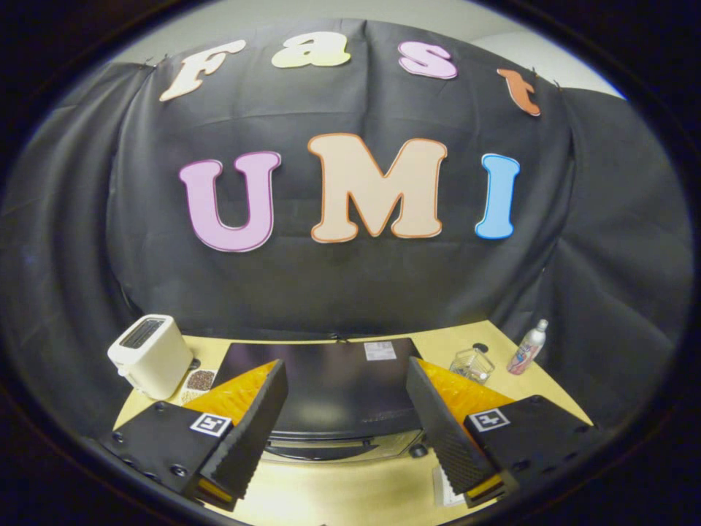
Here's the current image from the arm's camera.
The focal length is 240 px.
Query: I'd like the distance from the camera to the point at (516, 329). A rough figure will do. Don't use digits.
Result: Thirty-three inches.
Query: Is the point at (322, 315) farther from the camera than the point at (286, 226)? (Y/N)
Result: Y.
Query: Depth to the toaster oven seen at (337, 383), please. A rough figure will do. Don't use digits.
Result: Eleven inches.
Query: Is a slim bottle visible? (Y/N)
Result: Y.
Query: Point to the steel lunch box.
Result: Not in this picture.
